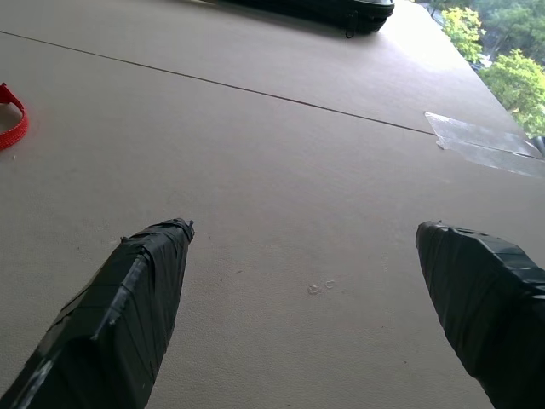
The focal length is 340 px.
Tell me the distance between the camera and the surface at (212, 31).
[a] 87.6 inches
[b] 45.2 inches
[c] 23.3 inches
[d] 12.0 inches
d
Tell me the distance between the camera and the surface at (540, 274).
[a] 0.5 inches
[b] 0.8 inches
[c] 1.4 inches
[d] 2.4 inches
d
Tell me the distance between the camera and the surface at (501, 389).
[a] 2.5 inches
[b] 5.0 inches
a
